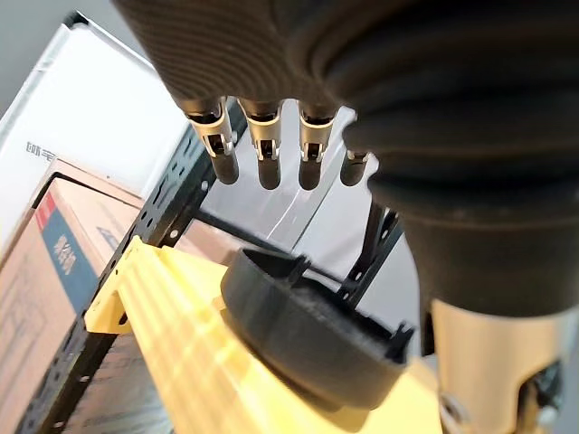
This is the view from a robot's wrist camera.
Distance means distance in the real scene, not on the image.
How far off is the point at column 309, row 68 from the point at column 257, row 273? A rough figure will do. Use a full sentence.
The Euclidean distance from the point at column 257, row 273 to the point at column 309, row 68 measures 154 millimetres.
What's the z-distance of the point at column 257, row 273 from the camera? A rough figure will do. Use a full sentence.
The point at column 257, row 273 lies at roughly 198 millimetres from the camera.
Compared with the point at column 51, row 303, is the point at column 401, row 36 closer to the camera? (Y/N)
Y.
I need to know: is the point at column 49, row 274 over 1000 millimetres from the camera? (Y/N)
N.
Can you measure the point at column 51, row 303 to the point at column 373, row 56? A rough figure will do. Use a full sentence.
The estimated distance from the point at column 373, row 56 to the point at column 51, row 303 is 699 millimetres.
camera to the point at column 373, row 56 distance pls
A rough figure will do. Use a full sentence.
From the lens, the point at column 373, row 56 is about 50 millimetres away.
